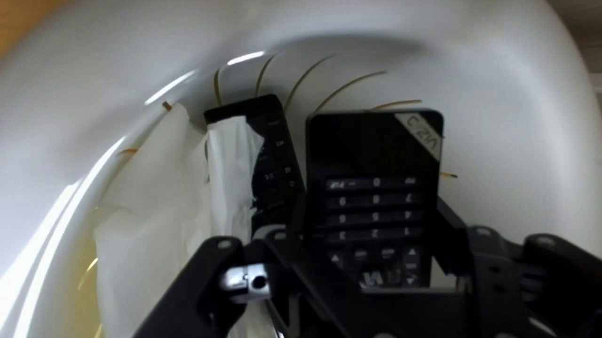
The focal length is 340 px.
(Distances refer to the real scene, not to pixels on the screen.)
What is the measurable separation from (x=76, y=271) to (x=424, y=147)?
22.7cm

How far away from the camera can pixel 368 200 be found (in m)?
0.143

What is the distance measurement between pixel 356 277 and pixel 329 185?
0.043m

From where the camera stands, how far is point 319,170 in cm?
14.0

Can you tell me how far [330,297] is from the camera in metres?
0.085

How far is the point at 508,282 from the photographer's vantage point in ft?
0.298

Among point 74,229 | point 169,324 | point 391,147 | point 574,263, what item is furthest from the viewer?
point 74,229

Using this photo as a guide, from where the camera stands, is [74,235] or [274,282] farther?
[74,235]

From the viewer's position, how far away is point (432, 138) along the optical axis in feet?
0.458

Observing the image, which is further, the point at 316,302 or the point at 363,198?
the point at 363,198

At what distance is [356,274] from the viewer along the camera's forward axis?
14.9 cm

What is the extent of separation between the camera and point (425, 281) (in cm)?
15.1

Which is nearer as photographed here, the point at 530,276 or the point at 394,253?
the point at 530,276

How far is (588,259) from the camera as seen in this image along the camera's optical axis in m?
0.107

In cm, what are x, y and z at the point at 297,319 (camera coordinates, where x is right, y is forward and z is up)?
(-0.2, 10.7, -4.6)

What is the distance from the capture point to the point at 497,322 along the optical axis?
7.4cm

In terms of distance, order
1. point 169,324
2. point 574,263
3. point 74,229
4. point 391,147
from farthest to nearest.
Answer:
1. point 74,229
2. point 391,147
3. point 574,263
4. point 169,324

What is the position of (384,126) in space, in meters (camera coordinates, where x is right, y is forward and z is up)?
(0.032, 0.138, 0.018)

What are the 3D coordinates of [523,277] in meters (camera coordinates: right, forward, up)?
(0.073, 0.114, -0.035)

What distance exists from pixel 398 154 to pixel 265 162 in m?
0.094

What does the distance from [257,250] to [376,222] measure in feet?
0.175

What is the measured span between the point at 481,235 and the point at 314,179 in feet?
0.210

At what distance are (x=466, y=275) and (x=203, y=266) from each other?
0.078 m
